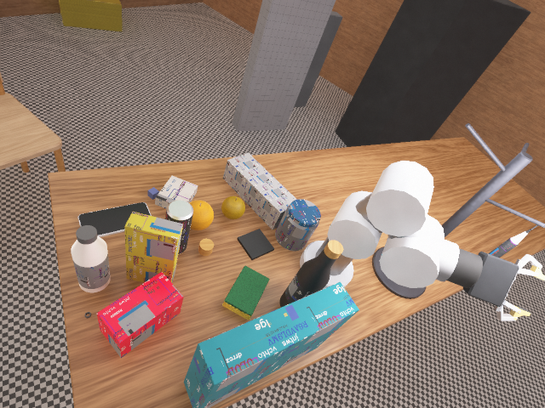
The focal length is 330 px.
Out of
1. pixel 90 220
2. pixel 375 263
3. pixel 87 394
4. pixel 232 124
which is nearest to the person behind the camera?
pixel 87 394

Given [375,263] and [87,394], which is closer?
[87,394]

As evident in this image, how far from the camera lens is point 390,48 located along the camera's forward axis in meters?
2.33

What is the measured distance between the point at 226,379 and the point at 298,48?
218.3 cm

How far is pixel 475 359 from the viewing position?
1.78 metres

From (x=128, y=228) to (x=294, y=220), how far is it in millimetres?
369

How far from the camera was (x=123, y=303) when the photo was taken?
565mm

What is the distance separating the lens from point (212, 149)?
2293 mm

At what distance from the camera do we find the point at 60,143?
1.33m

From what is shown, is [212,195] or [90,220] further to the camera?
[212,195]

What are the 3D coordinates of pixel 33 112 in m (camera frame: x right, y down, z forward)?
(-1.474, -0.565, 2.021)

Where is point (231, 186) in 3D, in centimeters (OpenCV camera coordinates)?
(-11.7, -5.0, 93.1)

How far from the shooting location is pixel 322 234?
3.008 ft

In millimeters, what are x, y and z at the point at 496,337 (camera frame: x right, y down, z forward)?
(1315, 784, 1927)

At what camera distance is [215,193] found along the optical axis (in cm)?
90.0

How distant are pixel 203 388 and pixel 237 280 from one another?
26.1 cm

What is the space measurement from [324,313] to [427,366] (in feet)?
4.86

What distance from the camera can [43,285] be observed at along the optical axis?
1.38 metres

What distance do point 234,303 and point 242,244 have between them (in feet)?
0.55

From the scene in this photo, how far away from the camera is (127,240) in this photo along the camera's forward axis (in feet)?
1.89

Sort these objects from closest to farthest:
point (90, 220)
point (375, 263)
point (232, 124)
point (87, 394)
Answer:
point (87, 394)
point (90, 220)
point (375, 263)
point (232, 124)

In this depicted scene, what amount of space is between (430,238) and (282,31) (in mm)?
1847
